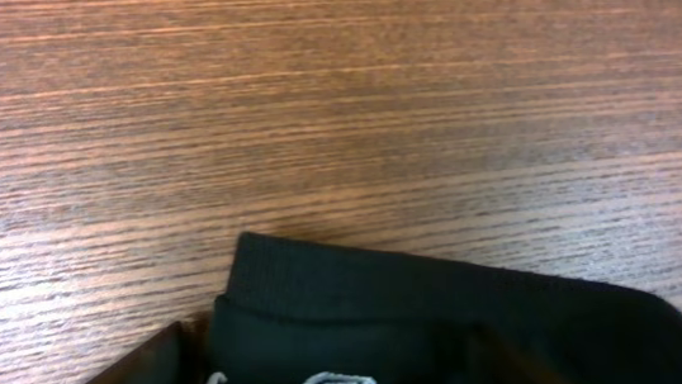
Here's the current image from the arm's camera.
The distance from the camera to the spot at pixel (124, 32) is 109 millimeters.
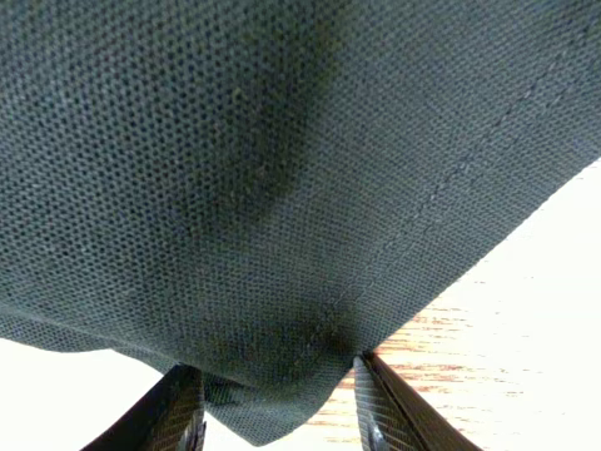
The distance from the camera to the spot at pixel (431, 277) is 84 millimeters.
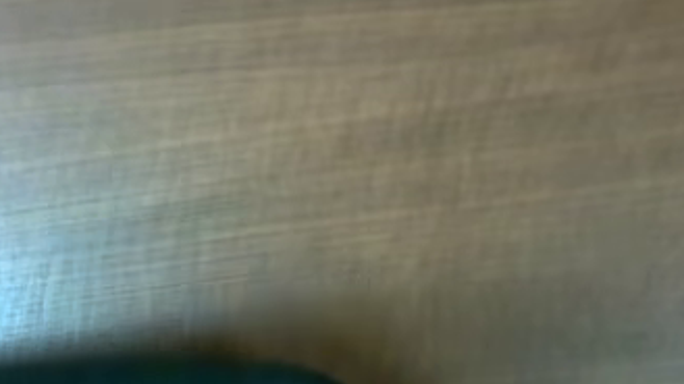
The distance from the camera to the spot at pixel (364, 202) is 171 millimeters.
